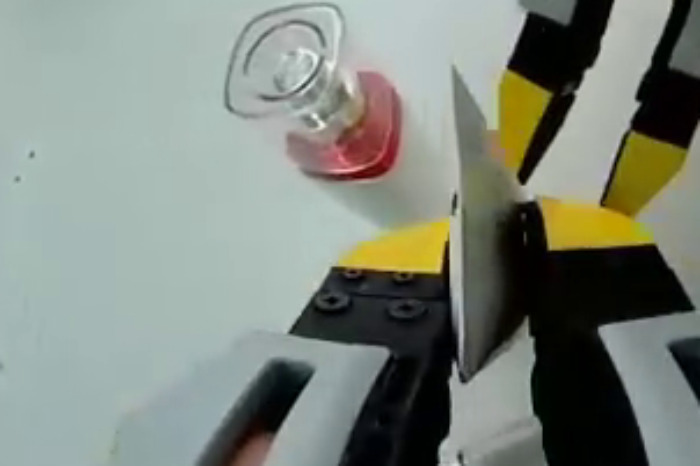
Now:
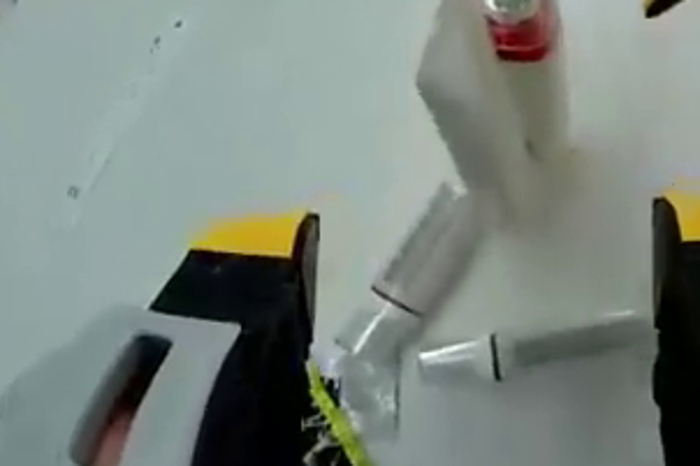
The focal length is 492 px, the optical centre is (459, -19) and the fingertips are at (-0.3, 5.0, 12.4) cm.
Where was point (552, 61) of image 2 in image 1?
[397, 168]
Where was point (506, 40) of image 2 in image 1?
[331, 162]
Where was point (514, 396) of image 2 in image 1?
out of view
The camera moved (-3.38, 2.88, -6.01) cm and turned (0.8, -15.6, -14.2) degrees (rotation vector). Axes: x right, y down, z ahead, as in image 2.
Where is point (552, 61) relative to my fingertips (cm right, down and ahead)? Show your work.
In image 1: (397, 168)
Lens distortion: small
Without the rotation = (397, 168) rotated by (-0.8, 15.6, 14.2) degrees = (485, 170)
Parallax in y = 170 - 61 = 109 px
Pixels from centre = 170 - (-19) = 189 px
Depth = (focal length * move down - pixels from centre * move ahead) / parallax = (492 * 2.88 - 189 * (-6.01)) / 109 = (1416.96 - (-1135.89)) / 109 = 2552.85 / 109 = 23.4 cm
Right of the camera = (x - centre x) * depth / focal length = (552 - 459) * 23.4 / 492 = 4.4 cm
Down from the camera = (y - centre y) * depth / focal length = (61 - (-19)) * 23.4 / 492 = 3.8 cm
From the fingertips = (right, down, depth) - fingertips = (4.4, 3.8, 23.4) - (-0.3, 5.0, 12.4) = (4.7, -1.2, 11.0) cm
Would closing now pinch that exact spot? no
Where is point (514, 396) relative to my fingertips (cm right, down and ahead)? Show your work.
In image 1: out of view, so can't triangulate
Estimated depth ~ 19.2 cm
Right of the camera ~ 3.0 cm
Down from the camera ~ 22.3 cm
From the fingertips = (right, down, depth) - fingertips = (3.0, 22.3, 19.2) - (-0.3, 5.0, 12.4) = (3.3, 17.3, 6.8) cm
Would closing now pinch that exact spot? no
